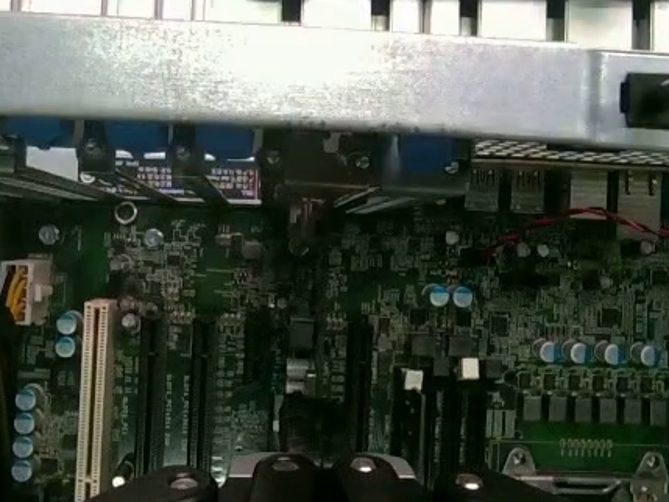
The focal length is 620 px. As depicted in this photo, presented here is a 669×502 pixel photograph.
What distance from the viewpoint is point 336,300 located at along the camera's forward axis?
9.83 inches

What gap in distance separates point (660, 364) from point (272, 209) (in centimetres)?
17.1

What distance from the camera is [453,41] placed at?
10.1 cm

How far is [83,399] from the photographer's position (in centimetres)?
22.9

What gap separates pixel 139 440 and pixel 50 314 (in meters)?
0.061

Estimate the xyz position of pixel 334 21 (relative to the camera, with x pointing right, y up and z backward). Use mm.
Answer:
(0, 103, -272)

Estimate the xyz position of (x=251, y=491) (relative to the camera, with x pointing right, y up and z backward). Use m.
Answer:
(-0.014, -0.040, -0.102)

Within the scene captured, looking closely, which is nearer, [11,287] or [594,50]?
[594,50]

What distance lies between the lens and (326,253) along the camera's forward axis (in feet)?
0.818

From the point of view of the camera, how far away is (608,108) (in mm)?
105

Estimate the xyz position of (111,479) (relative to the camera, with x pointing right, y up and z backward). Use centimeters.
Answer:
(-8.7, -9.0, -23.7)

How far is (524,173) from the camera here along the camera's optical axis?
24.0cm

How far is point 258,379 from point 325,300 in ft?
0.136

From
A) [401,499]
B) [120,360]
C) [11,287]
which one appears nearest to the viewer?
[401,499]

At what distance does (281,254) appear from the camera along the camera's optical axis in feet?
0.812

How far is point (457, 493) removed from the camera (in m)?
0.102

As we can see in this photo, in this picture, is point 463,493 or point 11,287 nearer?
point 463,493

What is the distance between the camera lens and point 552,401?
25.7 cm

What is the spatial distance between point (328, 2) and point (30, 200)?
0.154 meters

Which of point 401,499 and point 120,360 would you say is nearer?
point 401,499

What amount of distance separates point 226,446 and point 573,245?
0.162 m

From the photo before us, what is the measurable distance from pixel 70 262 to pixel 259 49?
173 mm

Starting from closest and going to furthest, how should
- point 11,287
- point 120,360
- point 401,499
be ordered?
point 401,499 < point 11,287 < point 120,360
